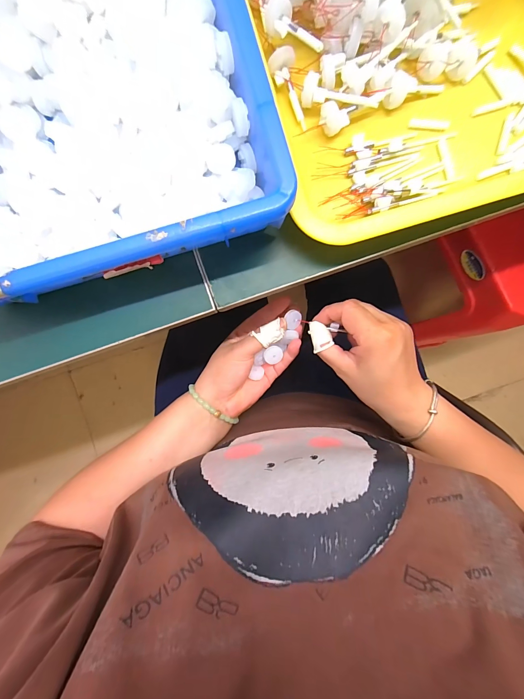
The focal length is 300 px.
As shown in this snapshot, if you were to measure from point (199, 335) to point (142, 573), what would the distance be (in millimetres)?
333

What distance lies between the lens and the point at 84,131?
202mm

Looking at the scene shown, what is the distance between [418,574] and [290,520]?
8.0 centimetres

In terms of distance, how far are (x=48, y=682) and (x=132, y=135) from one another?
0.311 meters

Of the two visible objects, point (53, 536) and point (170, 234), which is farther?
point (53, 536)

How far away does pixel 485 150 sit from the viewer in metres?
0.236

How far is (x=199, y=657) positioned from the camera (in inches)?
6.19

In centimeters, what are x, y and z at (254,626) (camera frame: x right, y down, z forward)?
(-0.5, 15.5, 17.1)

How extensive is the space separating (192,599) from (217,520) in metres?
0.041

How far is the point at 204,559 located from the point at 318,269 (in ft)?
0.707

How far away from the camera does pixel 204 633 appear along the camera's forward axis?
165mm

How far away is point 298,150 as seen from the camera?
22.8 cm

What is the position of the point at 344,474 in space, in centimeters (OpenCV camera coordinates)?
(6.1, 9.1, 22.1)

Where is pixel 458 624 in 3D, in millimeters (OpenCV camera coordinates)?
(106, 149, 166)

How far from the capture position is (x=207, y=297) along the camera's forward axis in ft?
0.769

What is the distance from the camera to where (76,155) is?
204 mm

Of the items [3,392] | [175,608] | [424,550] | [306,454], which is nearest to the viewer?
[175,608]

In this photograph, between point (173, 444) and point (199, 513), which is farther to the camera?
point (173, 444)

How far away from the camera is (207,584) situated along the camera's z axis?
0.177 m

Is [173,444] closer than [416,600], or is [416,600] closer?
[416,600]

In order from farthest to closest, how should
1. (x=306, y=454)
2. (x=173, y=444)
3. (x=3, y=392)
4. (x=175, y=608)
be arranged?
(x=3, y=392)
(x=173, y=444)
(x=306, y=454)
(x=175, y=608)

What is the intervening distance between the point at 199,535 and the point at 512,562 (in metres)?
0.187

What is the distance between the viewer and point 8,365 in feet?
0.754
